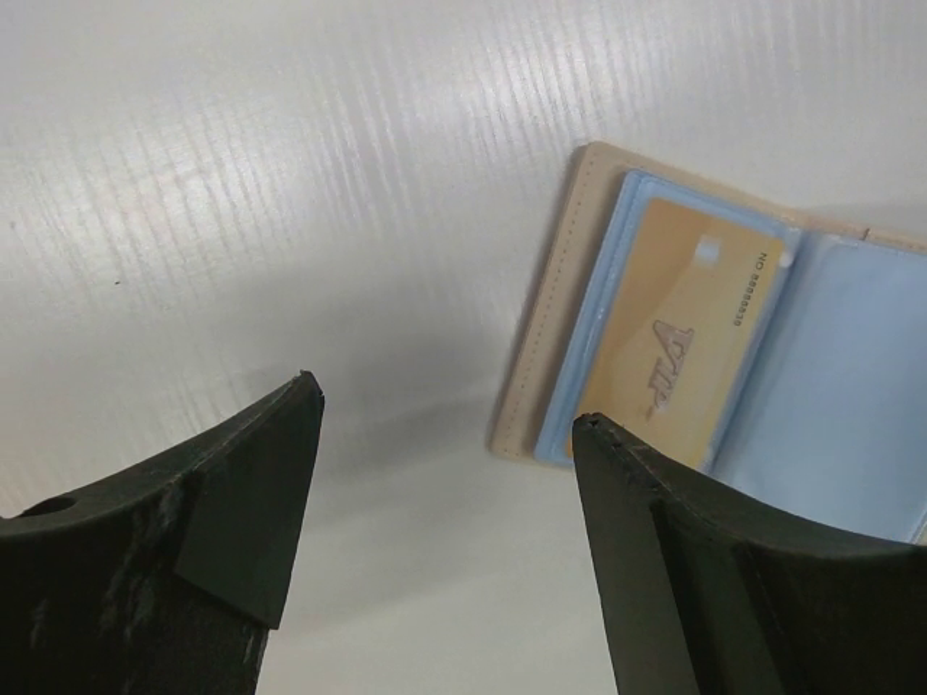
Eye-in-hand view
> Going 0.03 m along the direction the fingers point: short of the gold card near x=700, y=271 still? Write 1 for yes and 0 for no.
1
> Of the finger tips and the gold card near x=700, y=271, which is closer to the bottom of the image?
the finger tips
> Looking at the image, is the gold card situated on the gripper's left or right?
right
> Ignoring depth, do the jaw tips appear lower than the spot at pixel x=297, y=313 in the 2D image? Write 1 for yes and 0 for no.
1
